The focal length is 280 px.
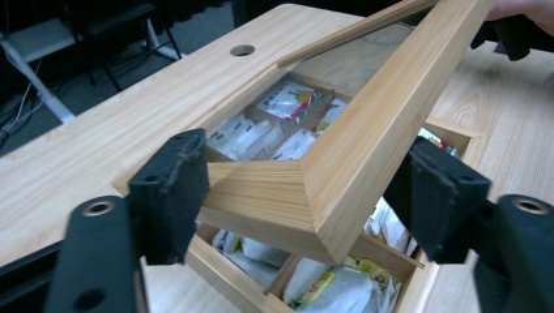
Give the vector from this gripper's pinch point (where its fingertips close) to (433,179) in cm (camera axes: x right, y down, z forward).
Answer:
(3.8, 1.1, -3.0)

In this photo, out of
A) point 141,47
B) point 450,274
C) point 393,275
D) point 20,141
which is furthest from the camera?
point 141,47

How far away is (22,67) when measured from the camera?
4.860 feet

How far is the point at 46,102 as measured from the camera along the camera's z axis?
5.330ft

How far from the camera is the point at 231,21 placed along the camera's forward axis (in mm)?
2357

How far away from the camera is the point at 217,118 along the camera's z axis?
0.284 metres

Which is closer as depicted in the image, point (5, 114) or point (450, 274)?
point (450, 274)

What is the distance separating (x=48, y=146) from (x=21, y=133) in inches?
60.08

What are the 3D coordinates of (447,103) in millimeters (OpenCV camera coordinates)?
(241, -75, 399)

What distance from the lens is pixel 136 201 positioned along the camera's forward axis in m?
0.072

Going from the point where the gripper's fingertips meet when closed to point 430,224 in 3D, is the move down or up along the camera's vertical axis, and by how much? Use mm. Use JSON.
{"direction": "down", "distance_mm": 24}

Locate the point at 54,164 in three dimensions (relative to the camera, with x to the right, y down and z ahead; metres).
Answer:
(-0.295, 0.011, 0.372)

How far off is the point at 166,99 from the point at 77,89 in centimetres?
173.9

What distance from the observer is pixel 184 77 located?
0.503 meters

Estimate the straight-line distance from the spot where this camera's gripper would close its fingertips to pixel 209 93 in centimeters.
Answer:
38.5

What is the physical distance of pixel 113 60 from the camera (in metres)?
2.006

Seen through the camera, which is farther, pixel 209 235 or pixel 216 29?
pixel 216 29

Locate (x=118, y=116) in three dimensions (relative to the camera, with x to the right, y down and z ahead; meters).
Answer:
(-0.245, -0.062, 0.436)

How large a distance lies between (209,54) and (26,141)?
147.7cm

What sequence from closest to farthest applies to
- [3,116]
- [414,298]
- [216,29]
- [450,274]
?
[414,298] → [450,274] → [3,116] → [216,29]

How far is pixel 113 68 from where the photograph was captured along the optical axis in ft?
6.325

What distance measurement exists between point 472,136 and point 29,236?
0.449 metres

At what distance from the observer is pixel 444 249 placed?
0.076m

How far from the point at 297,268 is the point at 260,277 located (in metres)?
0.029

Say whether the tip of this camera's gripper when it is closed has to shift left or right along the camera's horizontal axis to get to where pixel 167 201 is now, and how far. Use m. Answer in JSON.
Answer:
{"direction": "left", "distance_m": 0.032}
